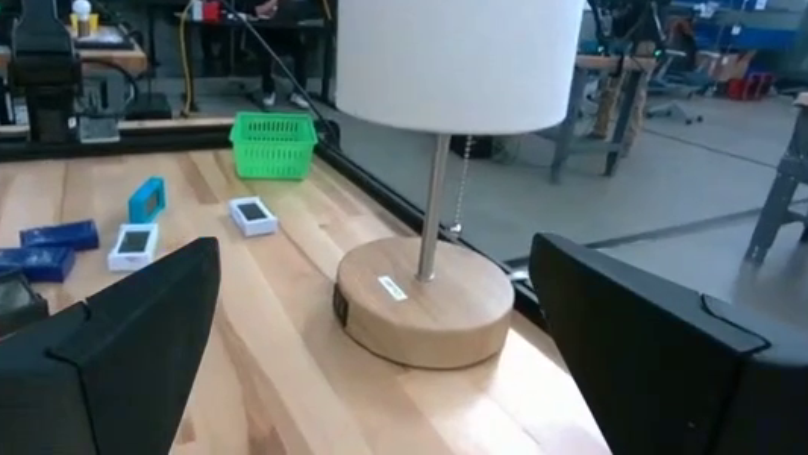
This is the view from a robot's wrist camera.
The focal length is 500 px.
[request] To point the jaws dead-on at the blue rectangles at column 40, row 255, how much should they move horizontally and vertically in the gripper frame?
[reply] Left by 26.1 centimeters; down by 14.6 centimeters.
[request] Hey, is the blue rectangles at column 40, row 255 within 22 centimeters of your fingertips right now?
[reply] Nope.
